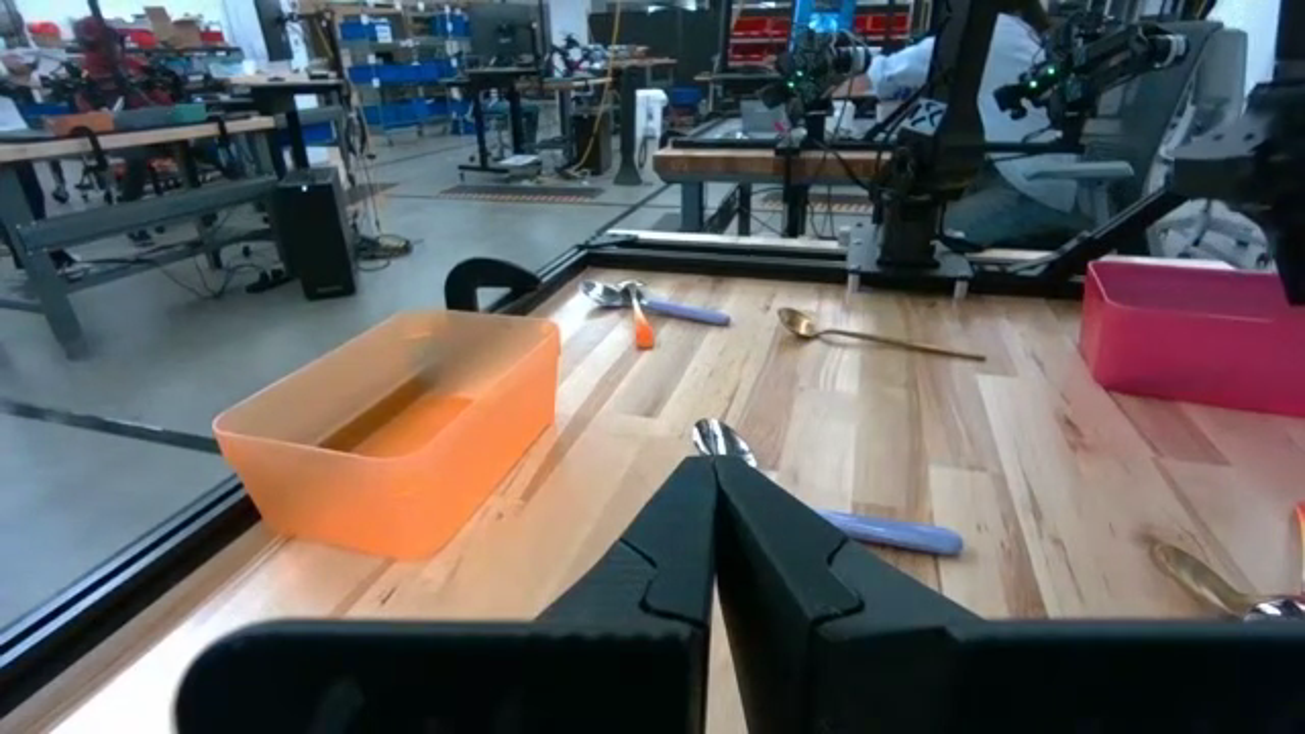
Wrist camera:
For a narrow frame that holds only half the photo, left or right, which half should go in so the orange tray at pixel x=400, y=418 is excluded?
Options: right | left
right

To group a napkin with the orange tray at pixel x=400, y=418, which side of the photo, left or right, should it be placed on?
Options: left | right
left

